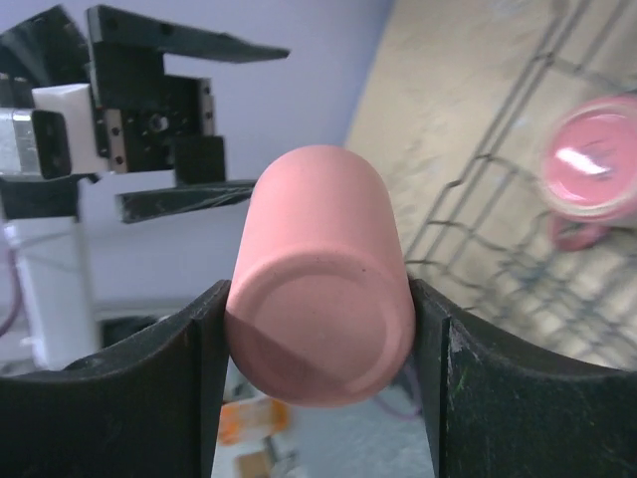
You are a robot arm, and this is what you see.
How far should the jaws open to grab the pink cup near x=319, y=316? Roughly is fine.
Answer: The width of the pink cup near x=319, y=316 is 5 cm.
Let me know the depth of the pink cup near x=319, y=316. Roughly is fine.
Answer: The camera sees the pink cup near x=319, y=316 at a depth of 12 cm.
